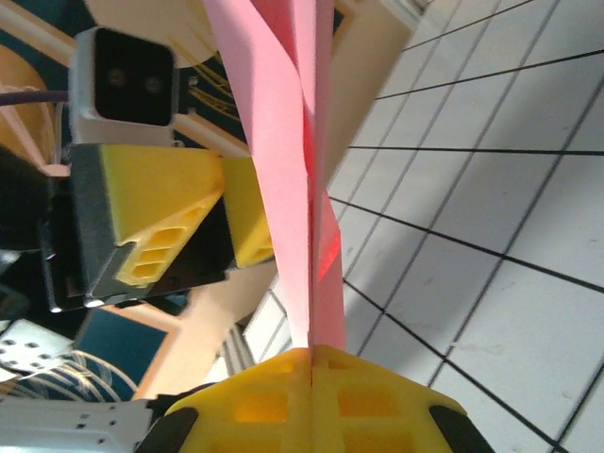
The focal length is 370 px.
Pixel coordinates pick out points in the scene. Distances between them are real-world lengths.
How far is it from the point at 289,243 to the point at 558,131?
0.335 meters

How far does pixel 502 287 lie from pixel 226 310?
55.7cm

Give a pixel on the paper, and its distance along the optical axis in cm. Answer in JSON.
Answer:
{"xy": [283, 142], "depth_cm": 8.3}

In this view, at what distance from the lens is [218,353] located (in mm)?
762

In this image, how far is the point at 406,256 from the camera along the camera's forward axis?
41.8 centimetres

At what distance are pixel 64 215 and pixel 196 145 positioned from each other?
53.7 centimetres

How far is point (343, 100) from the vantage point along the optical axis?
2.387ft

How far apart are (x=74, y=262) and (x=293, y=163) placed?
12.8cm

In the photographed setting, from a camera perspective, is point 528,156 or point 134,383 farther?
point 134,383

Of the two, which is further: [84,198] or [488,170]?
[488,170]

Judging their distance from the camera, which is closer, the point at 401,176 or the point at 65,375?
the point at 401,176

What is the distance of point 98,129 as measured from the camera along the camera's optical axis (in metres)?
0.165

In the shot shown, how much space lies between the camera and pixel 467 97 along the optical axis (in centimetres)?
45.1

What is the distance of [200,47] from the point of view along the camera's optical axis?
2.107ft

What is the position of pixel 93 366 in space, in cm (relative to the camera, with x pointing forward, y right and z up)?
(68.6, -38.6, -25.3)

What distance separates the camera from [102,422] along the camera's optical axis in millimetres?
391

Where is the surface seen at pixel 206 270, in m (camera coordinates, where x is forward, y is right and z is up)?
(0.192, -0.049, -0.021)

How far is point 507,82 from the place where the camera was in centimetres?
40.5
